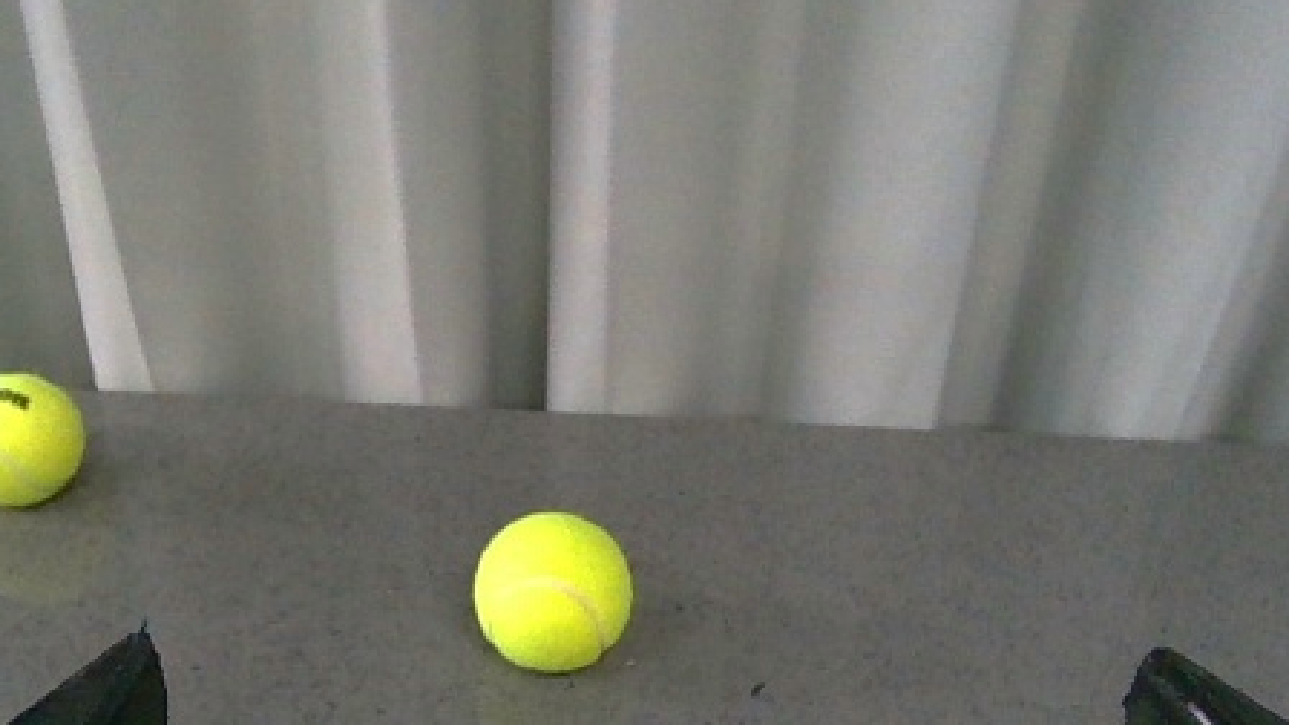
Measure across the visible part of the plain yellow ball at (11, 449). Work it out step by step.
Actual span ≈ 6.7 cm
Edges: (11, 375), (11, 507)
Span in the image = 507 − 375 = 132 px
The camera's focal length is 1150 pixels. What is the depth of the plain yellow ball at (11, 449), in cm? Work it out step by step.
Depth = focal length × actual span / span in the image = 1150 × 6.7 / 132 = 58.4 cm
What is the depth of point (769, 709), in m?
0.479
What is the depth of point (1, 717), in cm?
47.2
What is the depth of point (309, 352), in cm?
72.5
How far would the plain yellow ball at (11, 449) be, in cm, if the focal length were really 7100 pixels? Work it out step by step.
Depth = focal length × actual span / span in the image = 7100 × 6.7 / 132 = 360.4 cm
